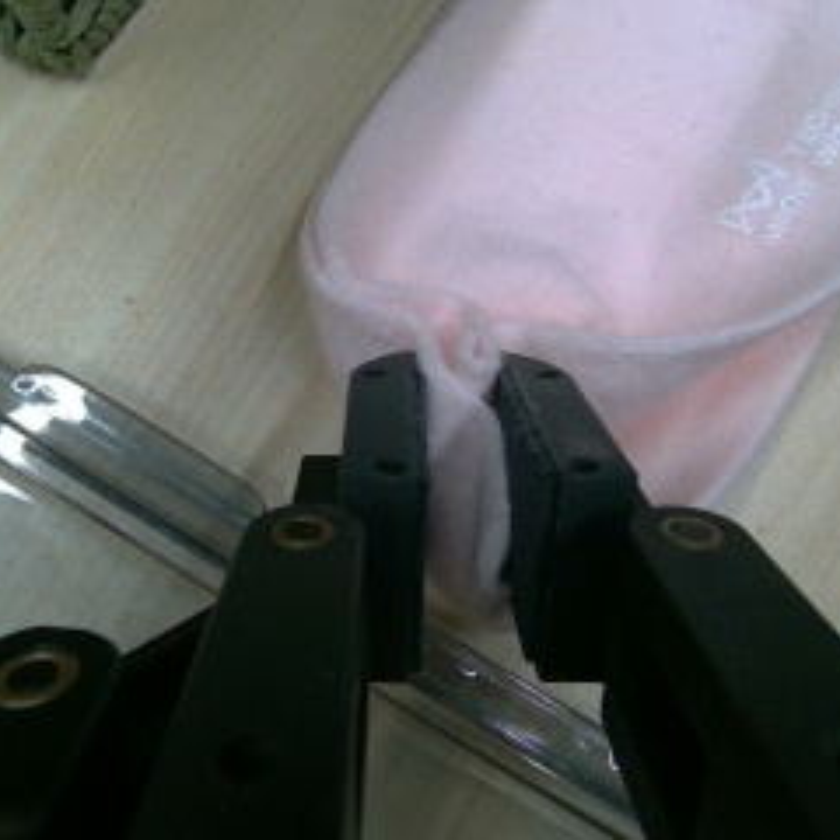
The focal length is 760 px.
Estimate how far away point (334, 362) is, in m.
0.115
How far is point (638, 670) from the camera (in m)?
0.069
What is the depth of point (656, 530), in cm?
7.0
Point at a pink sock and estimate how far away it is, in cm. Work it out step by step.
Position in the image: (642, 194)
Endpoints: (417, 57), (820, 341)
Span in pixels = sqrt((820 - 417)**2 + (341 - 57)**2) = 493 px
True span ~ 7.7 cm
Depth = focal length * true span / span in pixels = 760 * 7.7 / 493 = 11.9 cm
